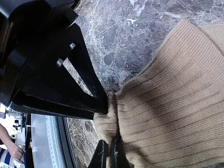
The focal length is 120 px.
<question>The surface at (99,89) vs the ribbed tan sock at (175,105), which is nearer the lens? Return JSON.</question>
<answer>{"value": "ribbed tan sock at (175,105)"}</answer>
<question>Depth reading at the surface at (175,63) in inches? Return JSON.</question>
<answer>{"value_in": 2.6}</answer>
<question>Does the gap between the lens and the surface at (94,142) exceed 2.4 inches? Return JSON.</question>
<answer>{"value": true}</answer>
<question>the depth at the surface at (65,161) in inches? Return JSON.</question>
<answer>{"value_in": 6.8}</answer>
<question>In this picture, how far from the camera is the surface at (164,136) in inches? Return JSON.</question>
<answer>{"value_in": 2.6}</answer>
